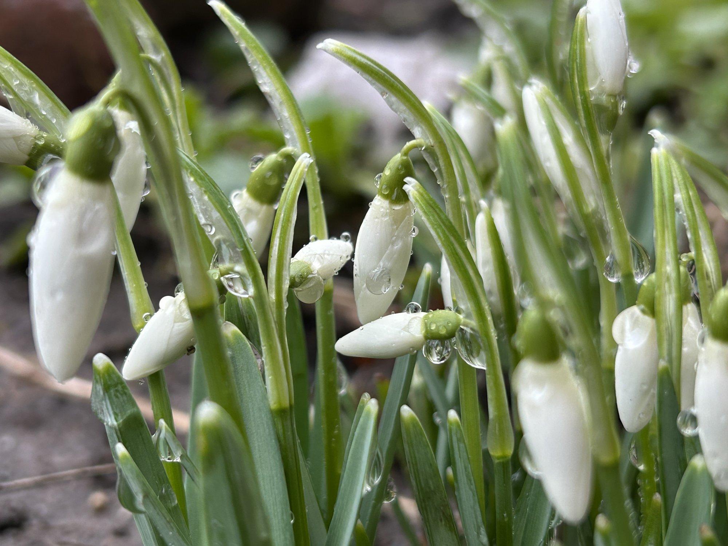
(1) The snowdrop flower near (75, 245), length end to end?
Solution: about 28 mm
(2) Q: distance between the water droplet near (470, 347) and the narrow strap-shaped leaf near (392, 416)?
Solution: about 23 mm
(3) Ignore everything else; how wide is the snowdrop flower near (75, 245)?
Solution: about 8 mm
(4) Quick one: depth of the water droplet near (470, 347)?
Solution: about 141 mm
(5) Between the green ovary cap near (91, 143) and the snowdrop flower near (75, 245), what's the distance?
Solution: about 10 mm
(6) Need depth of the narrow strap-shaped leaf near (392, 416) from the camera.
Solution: about 159 mm
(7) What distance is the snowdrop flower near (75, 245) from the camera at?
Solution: about 110 mm
